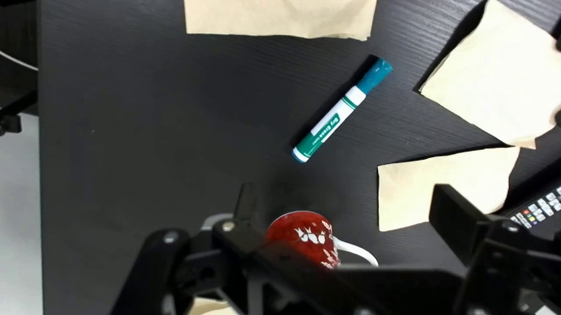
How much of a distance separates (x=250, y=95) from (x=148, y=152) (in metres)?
0.130

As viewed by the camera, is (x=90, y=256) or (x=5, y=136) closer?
(x=90, y=256)

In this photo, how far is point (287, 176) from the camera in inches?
15.20

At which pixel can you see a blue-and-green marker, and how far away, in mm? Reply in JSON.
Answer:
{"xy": [339, 113], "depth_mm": 329}

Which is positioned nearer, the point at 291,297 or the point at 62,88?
the point at 291,297

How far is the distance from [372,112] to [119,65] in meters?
0.258

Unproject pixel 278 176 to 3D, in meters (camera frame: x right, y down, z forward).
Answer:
(-0.005, 0.021, 0.384)

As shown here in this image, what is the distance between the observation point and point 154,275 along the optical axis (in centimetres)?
9.0

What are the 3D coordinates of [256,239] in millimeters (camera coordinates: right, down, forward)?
(-9, 27, 105)

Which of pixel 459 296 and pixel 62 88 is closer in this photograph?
pixel 459 296

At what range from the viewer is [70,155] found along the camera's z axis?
34.6cm

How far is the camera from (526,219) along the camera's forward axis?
41.2cm

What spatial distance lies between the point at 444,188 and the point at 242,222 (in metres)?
0.094

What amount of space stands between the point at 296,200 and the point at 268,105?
0.133 m

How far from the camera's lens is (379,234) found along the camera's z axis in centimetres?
45.2

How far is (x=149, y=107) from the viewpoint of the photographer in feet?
1.068

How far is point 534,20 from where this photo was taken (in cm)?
31.5

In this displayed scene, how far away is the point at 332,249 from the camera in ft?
1.235
